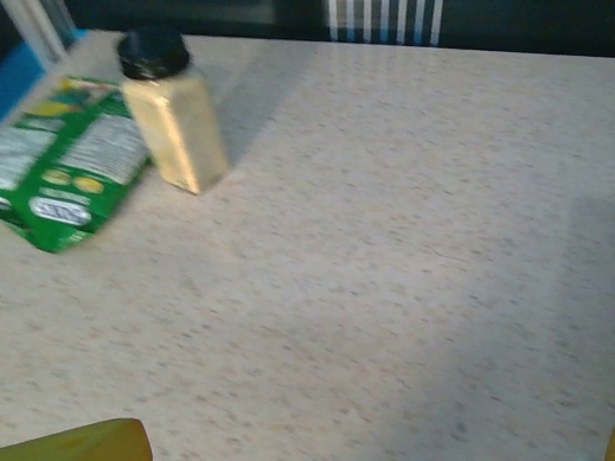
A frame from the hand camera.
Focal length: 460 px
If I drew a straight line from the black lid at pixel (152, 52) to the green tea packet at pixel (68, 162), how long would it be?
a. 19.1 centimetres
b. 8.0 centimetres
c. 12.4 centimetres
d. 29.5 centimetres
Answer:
c
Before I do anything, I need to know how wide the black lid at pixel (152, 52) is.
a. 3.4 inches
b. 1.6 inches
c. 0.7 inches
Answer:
b
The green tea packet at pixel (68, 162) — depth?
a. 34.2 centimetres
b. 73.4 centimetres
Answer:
a
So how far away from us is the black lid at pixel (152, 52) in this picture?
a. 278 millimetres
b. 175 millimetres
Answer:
a
